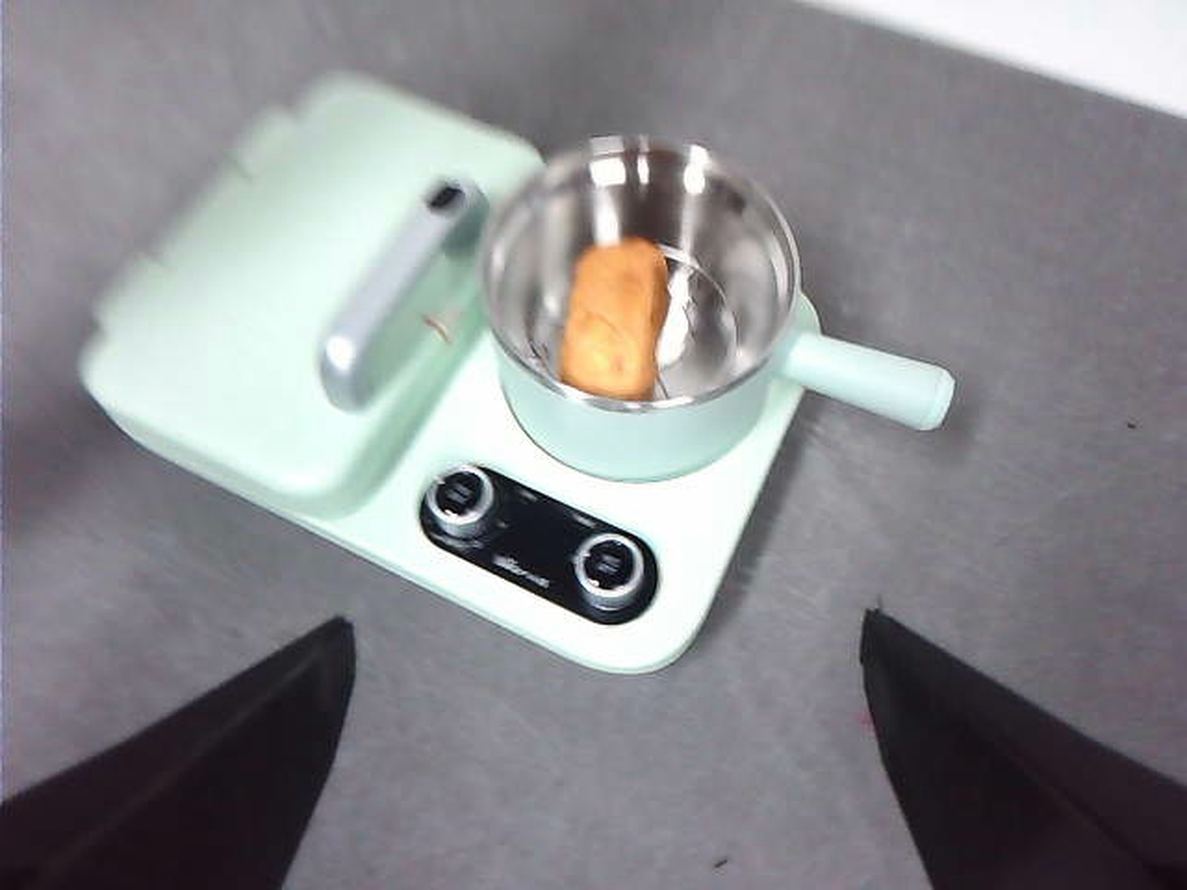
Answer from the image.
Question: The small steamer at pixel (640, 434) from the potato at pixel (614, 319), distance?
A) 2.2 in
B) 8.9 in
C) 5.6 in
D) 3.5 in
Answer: A

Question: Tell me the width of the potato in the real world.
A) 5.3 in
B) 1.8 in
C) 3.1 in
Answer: B

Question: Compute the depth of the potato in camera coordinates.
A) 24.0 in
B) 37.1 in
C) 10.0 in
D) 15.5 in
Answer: D

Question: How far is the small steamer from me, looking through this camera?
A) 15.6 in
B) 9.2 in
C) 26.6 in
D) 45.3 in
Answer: A

